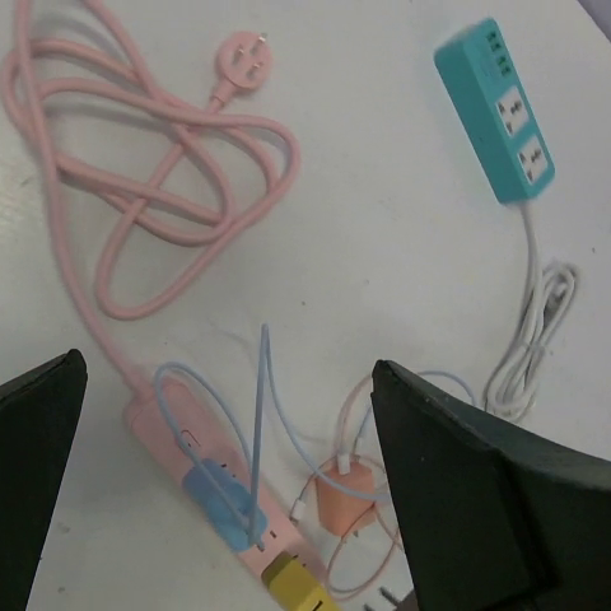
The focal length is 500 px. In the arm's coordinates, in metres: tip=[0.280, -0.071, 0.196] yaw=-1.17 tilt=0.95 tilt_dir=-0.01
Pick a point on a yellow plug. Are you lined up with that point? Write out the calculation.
Yellow plug: at (293, 586)
Where the gripper would land if lowered straight down: (97, 325)
Gap right in the picture ≈ 0.116 m
Gap up in the picture ≈ -0.172 m
Picture right, in the arm's axes = (cos(yaw), sin(yaw)) = (cos(-1.17), sin(-1.17)) = (0.390, -0.921)
Picture up, in the arm's axes = (-sin(yaw), cos(yaw)) = (0.921, 0.390)
Move = gap right × picture right + gap up × picture up = 0.116 × (0.390, -0.921) + (-0.172) × (0.921, 0.390) = (-0.113, -0.174) m
Goal = tip + move = (0.280, -0.071) + (-0.113, -0.174) = (0.167, -0.245) m
Length of the move = √((-0.113)² + (-0.174)²) = 0.207 m
Lined up (within 0.02 m)? 0.207 ≥ 0.02, so no
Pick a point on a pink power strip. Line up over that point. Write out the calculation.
Pink power strip: at (203, 432)
Where the gripper would land if lowered straight down: (97, 325)
Gap right in the picture ≈ 0.062 m
Gap up in the picture ≈ -0.069 m
Picture right, in the arm's axes = (cos(yaw), sin(yaw)) = (cos(-1.17), sin(-1.17)) = (0.390, -0.921)
Picture up, in the arm's axes = (-sin(yaw), cos(yaw)) = (0.921, 0.390)
Move = gap right × picture right + gap up × picture up = 0.062 × (0.390, -0.921) + (-0.069) × (0.921, 0.390) = (-0.039, -0.084) m
Goal = tip + move = (0.280, -0.071) + (-0.039, -0.084) = (0.241, -0.155) m
Length of the move = √((-0.039)² + (-0.084)²) = 0.093 m
Lined up to begin with (within 0.02 m)? 0.093 ≥ 0.02, so no
